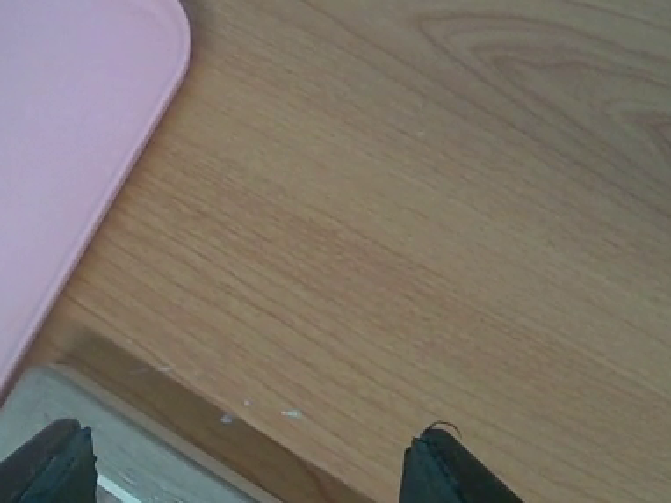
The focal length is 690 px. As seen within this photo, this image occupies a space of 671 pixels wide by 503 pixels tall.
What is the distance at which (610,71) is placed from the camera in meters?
0.285

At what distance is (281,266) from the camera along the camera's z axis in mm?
269

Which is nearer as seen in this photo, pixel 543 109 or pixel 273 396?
pixel 273 396

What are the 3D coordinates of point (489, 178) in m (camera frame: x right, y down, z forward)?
(0.059, -0.029, 0.277)

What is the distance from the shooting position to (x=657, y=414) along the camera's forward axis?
0.863 ft

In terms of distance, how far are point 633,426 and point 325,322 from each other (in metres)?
0.115

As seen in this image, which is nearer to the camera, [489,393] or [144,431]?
[144,431]

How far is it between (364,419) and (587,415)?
8.0 cm

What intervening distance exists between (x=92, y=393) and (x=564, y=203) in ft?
0.625

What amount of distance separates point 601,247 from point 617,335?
3.3 centimetres

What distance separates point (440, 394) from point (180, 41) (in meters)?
0.173

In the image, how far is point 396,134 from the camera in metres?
0.279

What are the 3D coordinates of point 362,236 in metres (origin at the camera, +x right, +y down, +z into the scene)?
(0.010, -0.006, 0.272)

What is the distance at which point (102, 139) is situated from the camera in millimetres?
273

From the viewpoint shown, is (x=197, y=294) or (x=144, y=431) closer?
(x=144, y=431)

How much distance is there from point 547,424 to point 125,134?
7.71 inches

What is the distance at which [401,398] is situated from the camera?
0.860 ft

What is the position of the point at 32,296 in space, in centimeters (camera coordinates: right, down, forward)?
(-12.0, 1.8, 26.2)

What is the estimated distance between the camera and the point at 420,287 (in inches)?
10.59

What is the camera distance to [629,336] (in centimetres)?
26.8

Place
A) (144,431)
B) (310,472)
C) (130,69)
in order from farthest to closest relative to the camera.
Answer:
(130,69) → (310,472) → (144,431)

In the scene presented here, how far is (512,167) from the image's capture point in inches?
10.92

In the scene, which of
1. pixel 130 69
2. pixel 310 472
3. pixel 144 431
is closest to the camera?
pixel 144 431
